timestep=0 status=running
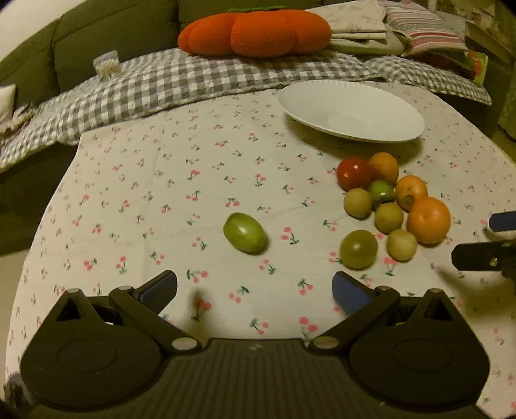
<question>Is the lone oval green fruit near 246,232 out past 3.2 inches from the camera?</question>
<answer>Yes</answer>
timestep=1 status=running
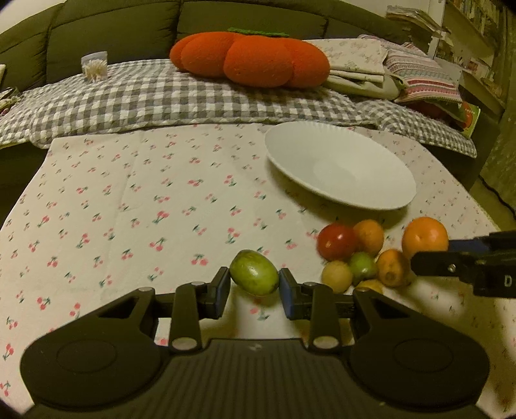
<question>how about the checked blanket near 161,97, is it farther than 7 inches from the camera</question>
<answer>Yes</answer>
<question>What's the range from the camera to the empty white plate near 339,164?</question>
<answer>The picture puts the empty white plate near 339,164 at a depth of 13 inches.</answer>
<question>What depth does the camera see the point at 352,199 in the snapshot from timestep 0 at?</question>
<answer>The camera is separated from the point at 352,199 in the snapshot from timestep 0 by 8 inches.</answer>
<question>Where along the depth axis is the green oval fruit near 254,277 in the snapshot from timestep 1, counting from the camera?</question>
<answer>The green oval fruit near 254,277 in the snapshot from timestep 1 sits 6 inches from the camera.</answer>
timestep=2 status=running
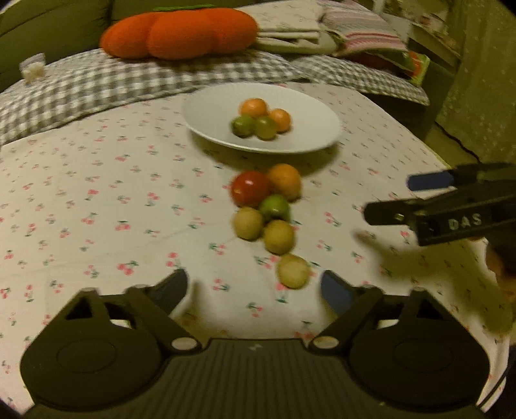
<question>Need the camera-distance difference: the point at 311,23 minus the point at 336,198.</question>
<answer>Taking the point at 336,198 as the reference, the point at 311,23 is farther away by 10 inches.</answer>
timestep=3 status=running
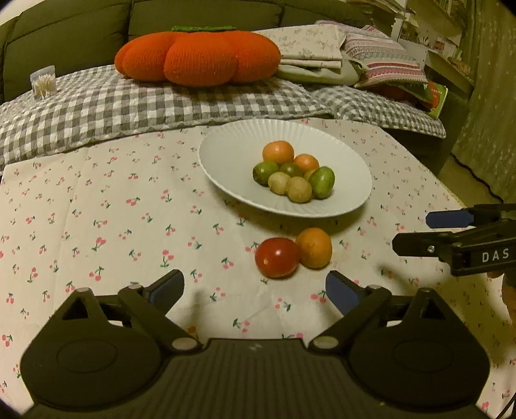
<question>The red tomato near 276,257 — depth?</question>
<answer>The range from the camera to the red tomato near 276,257 is 7 inches.</answer>
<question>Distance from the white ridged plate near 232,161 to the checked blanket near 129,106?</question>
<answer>Straight-line distance, the checked blanket near 129,106 to the white ridged plate near 232,161: 9 inches.</answer>
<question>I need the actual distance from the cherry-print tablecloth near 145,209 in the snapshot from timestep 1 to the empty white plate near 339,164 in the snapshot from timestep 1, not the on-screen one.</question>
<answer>distance from the cherry-print tablecloth near 145,209 in the snapshot from timestep 1 to the empty white plate near 339,164 in the snapshot from timestep 1 is roughly 11 inches</answer>
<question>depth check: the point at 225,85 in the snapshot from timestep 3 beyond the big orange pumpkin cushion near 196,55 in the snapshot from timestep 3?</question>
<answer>Yes</answer>
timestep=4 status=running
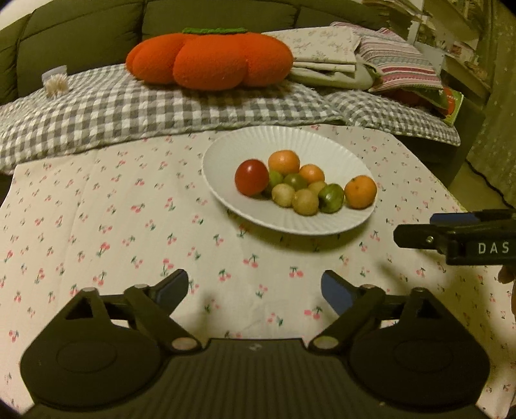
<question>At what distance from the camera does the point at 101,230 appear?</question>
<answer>The point at 101,230 is at a depth of 9 inches.</answer>
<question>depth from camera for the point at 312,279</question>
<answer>The z-distance from the camera to the point at 312,279 is 9 inches.</answer>
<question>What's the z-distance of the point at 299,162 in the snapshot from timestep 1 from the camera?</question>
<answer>The picture puts the point at 299,162 in the snapshot from timestep 1 at a depth of 12 inches.</answer>
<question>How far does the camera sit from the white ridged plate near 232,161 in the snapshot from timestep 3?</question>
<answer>The distance from the camera to the white ridged plate near 232,161 in the snapshot from timestep 3 comes out to 11 inches.</answer>
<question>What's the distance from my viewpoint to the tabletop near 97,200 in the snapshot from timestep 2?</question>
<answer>The z-distance from the camera to the tabletop near 97,200 in the snapshot from timestep 2 is 8 inches.</answer>
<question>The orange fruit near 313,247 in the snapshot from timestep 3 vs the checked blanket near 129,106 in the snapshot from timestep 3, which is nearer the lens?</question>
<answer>Between the checked blanket near 129,106 in the snapshot from timestep 3 and the orange fruit near 313,247 in the snapshot from timestep 3, the nearer to the camera turns out to be the orange fruit.</answer>
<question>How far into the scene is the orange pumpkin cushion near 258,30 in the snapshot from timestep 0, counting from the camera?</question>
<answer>The orange pumpkin cushion near 258,30 in the snapshot from timestep 0 sits 14 inches from the camera.</answer>
